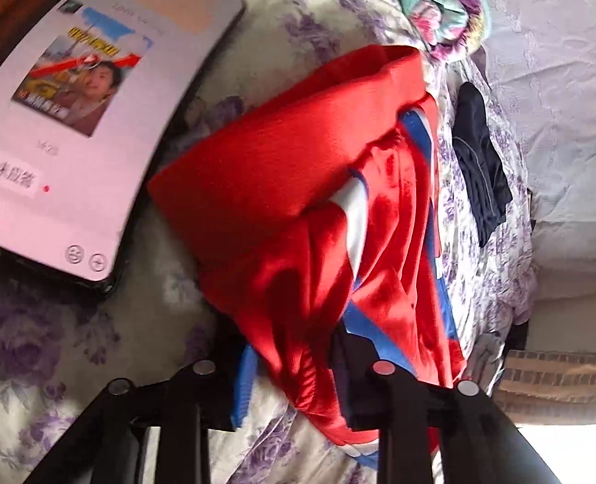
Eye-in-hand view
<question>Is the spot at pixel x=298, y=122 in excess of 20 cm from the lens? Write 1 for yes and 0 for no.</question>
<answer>0</answer>
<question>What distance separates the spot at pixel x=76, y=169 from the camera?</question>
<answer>6.0 cm.</answer>
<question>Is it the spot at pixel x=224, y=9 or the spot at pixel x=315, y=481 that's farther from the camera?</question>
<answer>The spot at pixel x=315, y=481.</answer>
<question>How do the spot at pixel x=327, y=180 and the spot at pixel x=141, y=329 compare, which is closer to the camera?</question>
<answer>The spot at pixel x=141, y=329.</answer>
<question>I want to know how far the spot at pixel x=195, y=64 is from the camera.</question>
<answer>8.7 cm.</answer>
